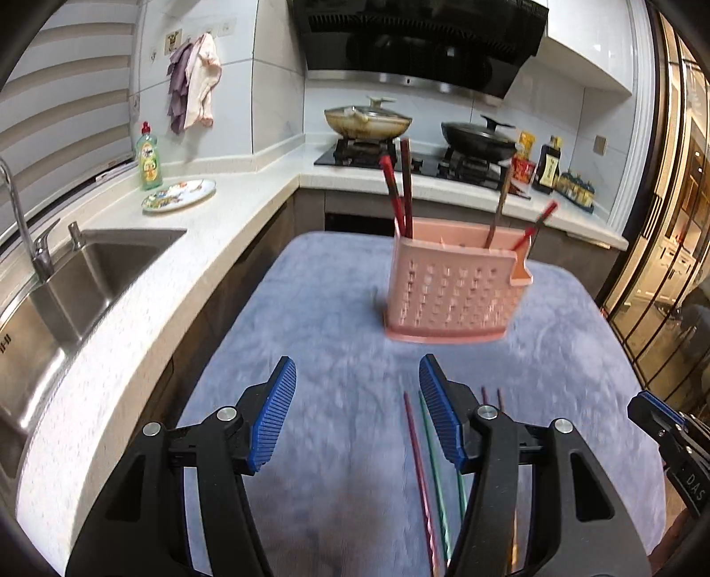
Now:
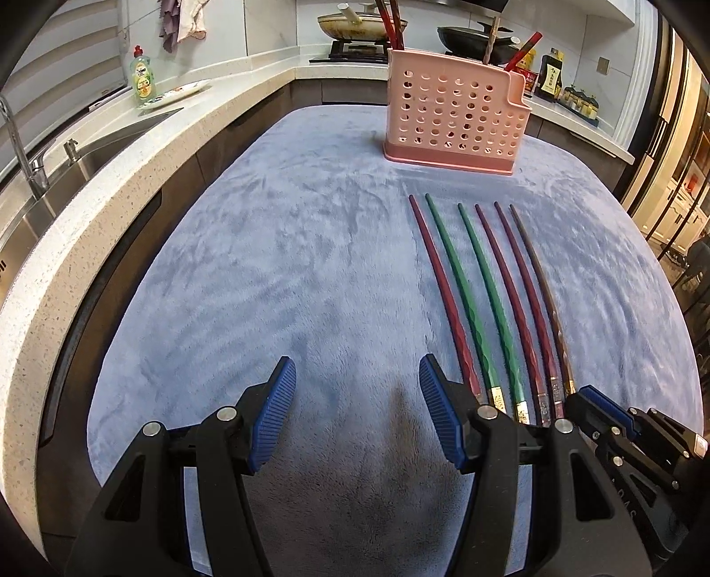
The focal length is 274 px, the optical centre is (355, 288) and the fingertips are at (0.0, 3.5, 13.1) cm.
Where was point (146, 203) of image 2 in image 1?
[160, 375]
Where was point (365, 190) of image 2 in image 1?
[364, 385]
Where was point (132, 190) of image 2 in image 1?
[146, 368]
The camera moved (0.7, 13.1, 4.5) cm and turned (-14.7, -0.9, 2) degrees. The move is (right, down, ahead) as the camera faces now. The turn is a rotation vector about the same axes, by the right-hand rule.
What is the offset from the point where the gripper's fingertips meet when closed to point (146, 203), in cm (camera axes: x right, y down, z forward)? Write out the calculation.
Match in image 1: (160, 375)
Lens distortion: too large to triangulate
Estimated depth ≈ 21.7 cm
Right of the camera ≈ -22.2 cm
Down from the camera ≈ -9.0 cm
Offset = (right, down, depth) - fingertips = (-22.2, -9.0, 21.7) - (0.0, 3.5, 13.1) = (-22.2, -12.5, 8.6) cm
Between the fingers? no
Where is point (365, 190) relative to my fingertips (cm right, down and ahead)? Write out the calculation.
Match in image 1: (364, 385)
Lens distortion: too large to triangulate
Estimated depth ≈ 26.9 cm
Right of the camera ≈ 1.0 cm
Down from the camera ≈ -10.1 cm
Offset = (right, down, depth) - fingertips = (1.0, -10.1, 26.9) - (0.0, 3.5, 13.1) = (1.0, -13.6, 13.8) cm
Between the fingers? no
